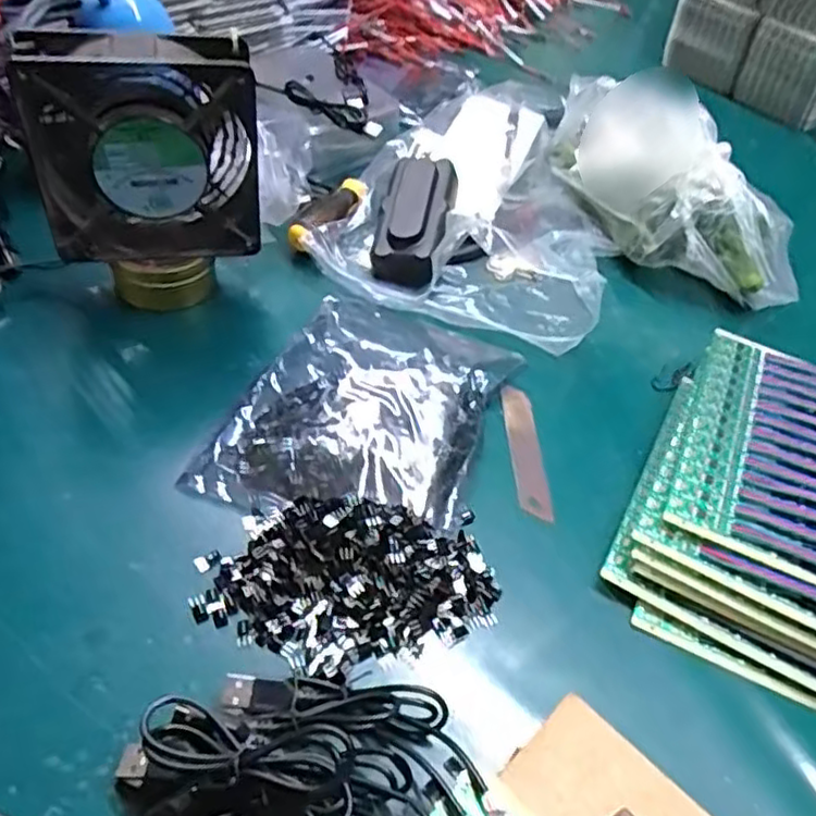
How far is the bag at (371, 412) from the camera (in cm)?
40.9
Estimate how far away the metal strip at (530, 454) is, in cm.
41.2
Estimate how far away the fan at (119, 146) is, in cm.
41.6
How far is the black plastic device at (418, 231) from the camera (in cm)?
51.2
